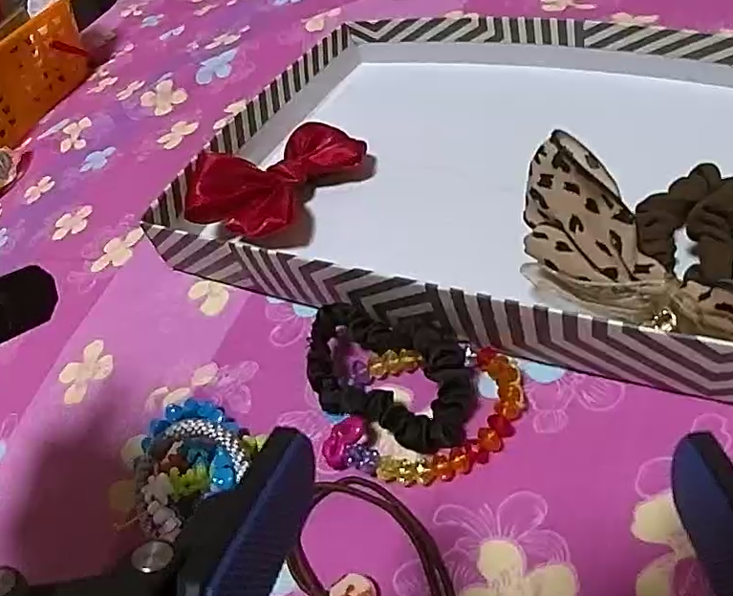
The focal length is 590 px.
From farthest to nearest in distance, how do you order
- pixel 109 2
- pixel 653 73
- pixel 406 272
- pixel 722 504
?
1. pixel 109 2
2. pixel 653 73
3. pixel 406 272
4. pixel 722 504

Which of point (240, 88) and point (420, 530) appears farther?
point (240, 88)

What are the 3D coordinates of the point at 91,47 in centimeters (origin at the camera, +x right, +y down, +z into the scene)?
(-40.7, -34.1, 71.1)

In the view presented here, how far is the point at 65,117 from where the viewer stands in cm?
59.8

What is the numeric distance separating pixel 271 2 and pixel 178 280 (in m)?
0.444

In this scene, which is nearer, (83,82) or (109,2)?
(83,82)

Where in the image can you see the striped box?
[515,324]

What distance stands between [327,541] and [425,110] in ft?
0.852

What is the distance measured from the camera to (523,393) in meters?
0.204

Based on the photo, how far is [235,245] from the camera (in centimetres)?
25.4

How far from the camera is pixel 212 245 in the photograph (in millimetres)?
266

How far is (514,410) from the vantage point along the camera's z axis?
0.198m

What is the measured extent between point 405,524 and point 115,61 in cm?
70.5

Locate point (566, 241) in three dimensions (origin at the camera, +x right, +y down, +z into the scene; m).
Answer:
(0.076, -0.022, 0.214)

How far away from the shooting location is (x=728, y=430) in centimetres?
16.9

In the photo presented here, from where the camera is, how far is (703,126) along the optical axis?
0.268m

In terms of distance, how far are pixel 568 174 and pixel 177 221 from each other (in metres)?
0.215

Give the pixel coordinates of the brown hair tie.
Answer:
(375,595)

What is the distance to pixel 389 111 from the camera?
36.1cm
